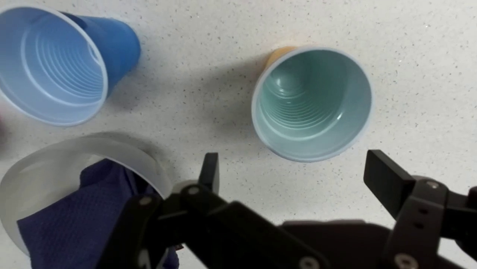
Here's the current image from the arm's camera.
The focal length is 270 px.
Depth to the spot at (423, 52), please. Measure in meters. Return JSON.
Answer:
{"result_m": 0.307}
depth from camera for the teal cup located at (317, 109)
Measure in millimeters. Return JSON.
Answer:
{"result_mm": 284}
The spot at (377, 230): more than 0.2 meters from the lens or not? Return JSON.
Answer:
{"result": false}
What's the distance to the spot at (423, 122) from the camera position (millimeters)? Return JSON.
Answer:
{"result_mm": 343}
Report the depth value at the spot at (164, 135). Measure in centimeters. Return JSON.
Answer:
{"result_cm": 36.1}
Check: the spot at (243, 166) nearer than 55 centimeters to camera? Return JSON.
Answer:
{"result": true}
